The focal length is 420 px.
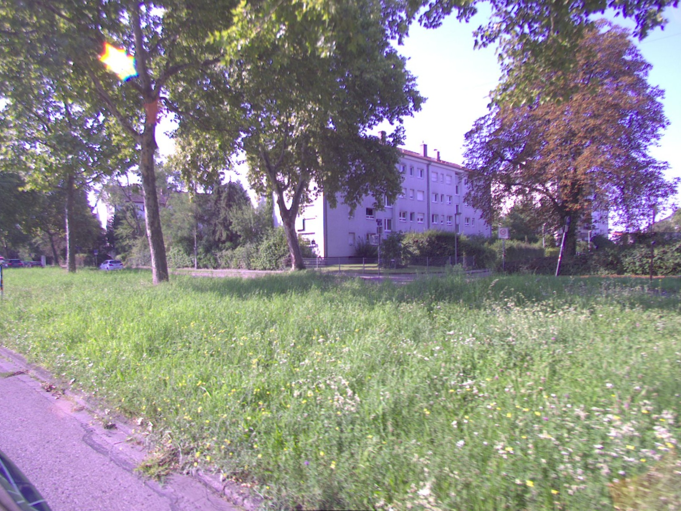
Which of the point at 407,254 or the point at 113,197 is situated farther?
the point at 113,197

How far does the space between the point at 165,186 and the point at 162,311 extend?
56992 mm

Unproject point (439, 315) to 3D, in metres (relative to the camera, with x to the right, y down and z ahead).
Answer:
(1.58, 0.93, 6.80)

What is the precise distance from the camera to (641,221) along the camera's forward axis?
22077 millimetres

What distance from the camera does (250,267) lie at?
41.4 metres

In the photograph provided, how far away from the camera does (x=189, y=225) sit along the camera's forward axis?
46059 millimetres

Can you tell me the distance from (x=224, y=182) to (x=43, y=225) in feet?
148

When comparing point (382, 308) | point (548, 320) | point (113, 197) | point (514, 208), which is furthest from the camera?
point (113, 197)

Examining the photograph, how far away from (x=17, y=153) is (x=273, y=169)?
567 inches

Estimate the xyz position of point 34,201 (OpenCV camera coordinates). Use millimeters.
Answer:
(-34521, -5928, 47754)

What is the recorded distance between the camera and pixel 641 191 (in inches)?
988

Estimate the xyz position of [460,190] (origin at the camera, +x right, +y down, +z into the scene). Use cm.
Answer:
(1752, -929, 6212)

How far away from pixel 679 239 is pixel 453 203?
128ft

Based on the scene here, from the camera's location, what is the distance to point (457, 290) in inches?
328

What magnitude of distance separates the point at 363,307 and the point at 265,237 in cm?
3412

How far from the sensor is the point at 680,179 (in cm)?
2231

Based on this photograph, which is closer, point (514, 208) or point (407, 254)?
point (514, 208)

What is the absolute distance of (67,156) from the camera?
19.7m

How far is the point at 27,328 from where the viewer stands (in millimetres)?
7267

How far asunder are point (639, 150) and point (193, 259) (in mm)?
42486

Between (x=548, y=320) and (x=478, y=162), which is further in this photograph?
(x=478, y=162)

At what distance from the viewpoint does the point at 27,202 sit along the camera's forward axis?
48.6 metres

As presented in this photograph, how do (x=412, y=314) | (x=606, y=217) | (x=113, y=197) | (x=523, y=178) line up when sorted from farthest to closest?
(x=113, y=197), (x=606, y=217), (x=523, y=178), (x=412, y=314)
